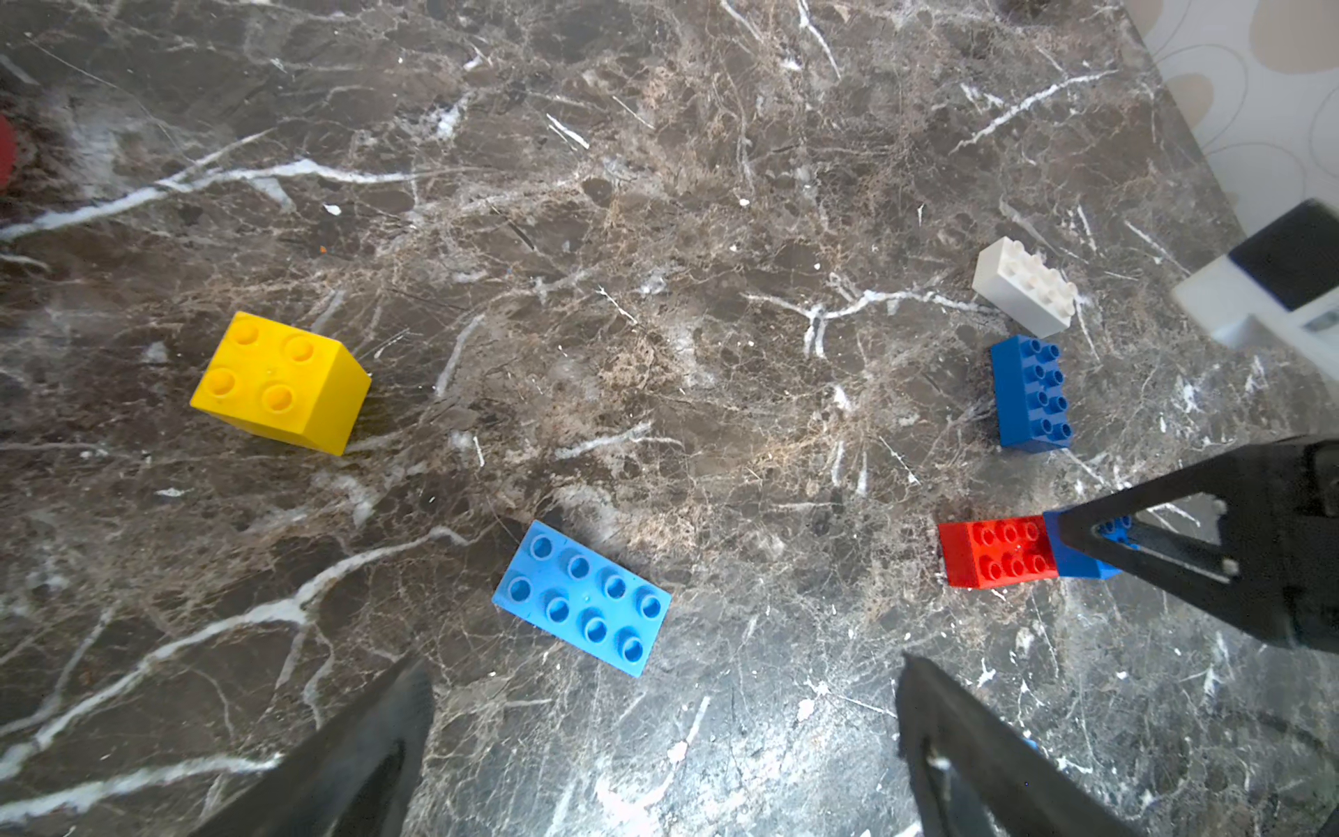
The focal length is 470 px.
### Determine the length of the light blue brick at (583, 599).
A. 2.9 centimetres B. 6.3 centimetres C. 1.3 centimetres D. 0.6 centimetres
B

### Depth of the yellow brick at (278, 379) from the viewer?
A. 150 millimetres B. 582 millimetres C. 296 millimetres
A

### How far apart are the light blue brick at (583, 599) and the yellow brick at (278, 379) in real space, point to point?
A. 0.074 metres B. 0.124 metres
B

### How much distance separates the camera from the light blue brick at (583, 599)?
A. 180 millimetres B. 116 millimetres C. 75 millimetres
A

